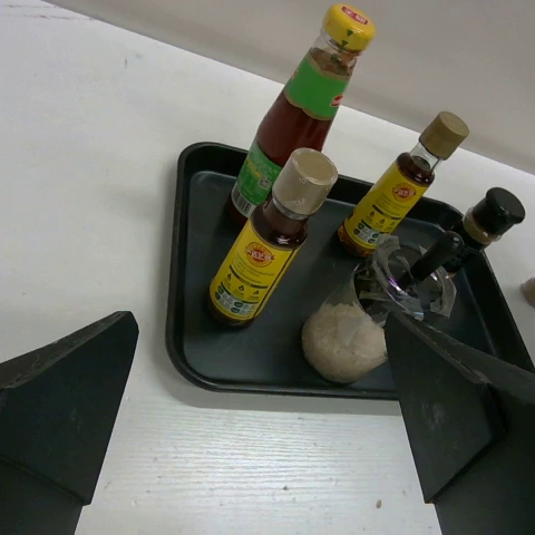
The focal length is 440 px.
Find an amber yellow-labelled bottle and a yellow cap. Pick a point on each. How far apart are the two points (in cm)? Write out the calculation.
Amber yellow-labelled bottle: pixel (408, 177), depth ≈ 35.7 cm
Yellow cap: pixel (349, 27), depth ≈ 26.1 cm
Offset across the image ≈ 9.6 cm
Depth offset = 35.7 - 26.1 = 9.6 cm
Distance = √(offset across the image² + depth offset²) = √(9.6² + 9.6²) = 13.6 cm
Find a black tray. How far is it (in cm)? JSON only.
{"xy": [260, 359], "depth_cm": 32.8}
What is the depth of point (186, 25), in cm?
54.5
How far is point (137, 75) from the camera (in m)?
0.462
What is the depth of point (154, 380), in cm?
29.0
